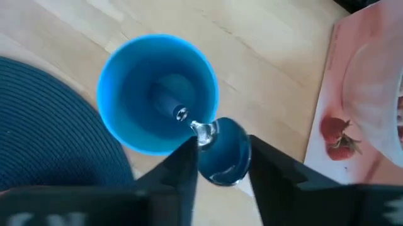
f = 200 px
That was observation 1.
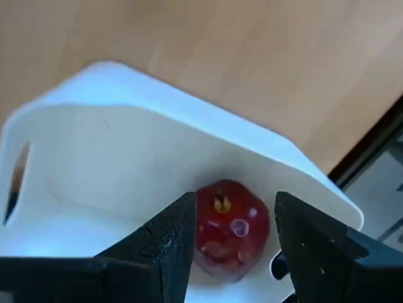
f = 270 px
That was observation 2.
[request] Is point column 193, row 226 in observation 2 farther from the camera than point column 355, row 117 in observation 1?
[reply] No
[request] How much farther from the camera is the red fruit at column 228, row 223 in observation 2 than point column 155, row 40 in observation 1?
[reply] 4.2 centimetres
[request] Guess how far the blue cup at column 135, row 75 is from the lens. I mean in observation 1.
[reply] 17.3 centimetres
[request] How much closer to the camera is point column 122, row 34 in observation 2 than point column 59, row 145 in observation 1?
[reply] 6.8 centimetres
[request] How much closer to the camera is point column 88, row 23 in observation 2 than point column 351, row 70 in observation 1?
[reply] 3.8 centimetres
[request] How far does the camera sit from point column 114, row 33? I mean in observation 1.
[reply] 22.9 centimetres
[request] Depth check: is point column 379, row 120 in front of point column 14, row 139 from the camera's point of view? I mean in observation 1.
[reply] Yes
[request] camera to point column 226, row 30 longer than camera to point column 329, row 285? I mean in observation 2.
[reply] Yes
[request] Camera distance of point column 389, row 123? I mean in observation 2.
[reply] 23.0 centimetres
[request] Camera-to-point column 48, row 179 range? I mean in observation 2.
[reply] 18.1 centimetres
